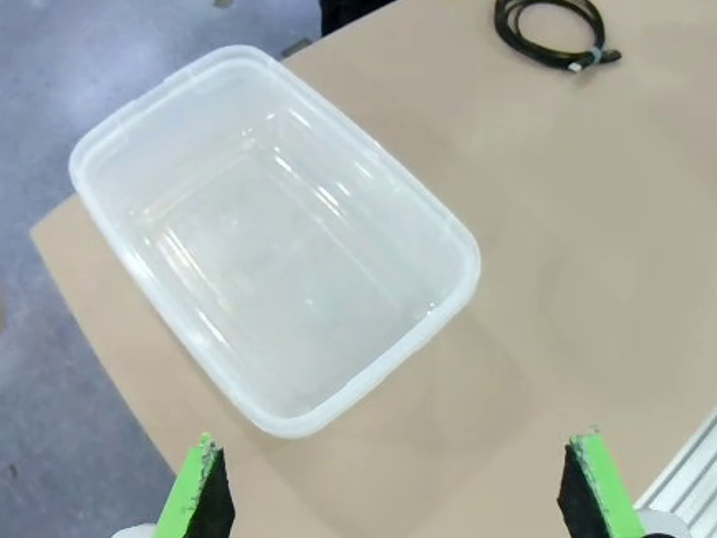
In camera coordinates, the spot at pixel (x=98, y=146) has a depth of 19 in.
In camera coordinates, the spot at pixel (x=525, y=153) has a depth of 24 in.
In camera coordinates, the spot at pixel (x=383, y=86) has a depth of 26 in.
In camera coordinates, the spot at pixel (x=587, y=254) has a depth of 22 in.
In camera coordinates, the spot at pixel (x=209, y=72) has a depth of 21 in.
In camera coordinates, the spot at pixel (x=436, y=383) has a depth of 20 in.
